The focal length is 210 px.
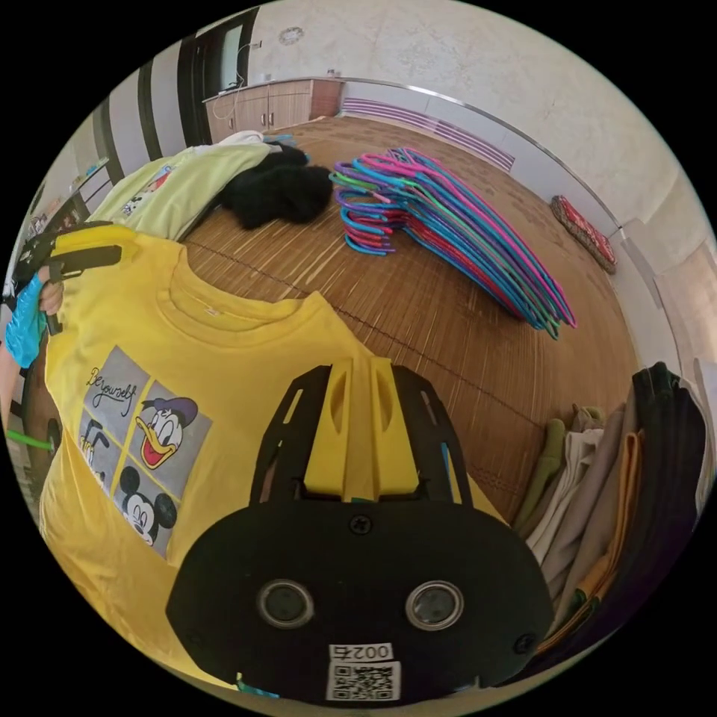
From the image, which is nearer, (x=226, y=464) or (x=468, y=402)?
(x=226, y=464)

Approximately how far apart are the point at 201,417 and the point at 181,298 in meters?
0.182

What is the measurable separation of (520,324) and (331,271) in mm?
371

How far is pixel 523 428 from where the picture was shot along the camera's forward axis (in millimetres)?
262

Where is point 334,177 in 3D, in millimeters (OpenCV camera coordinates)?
(-34, -232, 202)

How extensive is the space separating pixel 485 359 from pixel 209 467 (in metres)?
0.389

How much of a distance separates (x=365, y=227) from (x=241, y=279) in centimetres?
19.8

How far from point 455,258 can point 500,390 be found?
0.792ft

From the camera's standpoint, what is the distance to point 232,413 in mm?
193

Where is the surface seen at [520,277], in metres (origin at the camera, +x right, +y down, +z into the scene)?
(0.231, -0.122, 0.236)

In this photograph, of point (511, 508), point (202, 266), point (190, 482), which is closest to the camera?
point (190, 482)

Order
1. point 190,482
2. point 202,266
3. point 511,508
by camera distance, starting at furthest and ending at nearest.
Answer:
point 202,266 → point 511,508 → point 190,482

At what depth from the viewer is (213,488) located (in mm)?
160

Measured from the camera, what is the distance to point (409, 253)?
0.343 metres

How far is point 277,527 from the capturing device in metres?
0.042

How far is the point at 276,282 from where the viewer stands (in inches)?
10.71

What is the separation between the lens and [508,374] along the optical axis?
0.291 m

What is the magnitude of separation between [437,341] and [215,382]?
28.9 cm

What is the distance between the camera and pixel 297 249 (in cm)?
30.2

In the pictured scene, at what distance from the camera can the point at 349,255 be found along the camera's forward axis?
1.031ft

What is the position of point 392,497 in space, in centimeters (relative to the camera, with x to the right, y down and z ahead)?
(1.0, 4.3, 5.8)

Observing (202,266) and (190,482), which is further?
(202,266)
